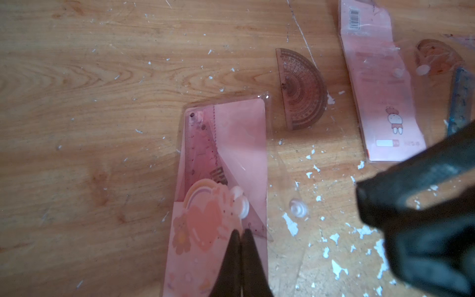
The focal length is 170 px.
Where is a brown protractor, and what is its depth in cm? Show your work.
Position in the image: (301, 90)
Opposite edges: (298, 53), (309, 126)
Apparent span = sqrt((309 - 298)**2 + (126 - 53)**2) = 74 px
True span ~ 9.1 cm
Depth = focal length * true span / apparent span = 170 * 9.1 / 74 = 20.9 cm
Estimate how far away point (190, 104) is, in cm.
16.8
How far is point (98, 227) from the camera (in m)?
0.13
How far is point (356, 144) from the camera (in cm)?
18.8
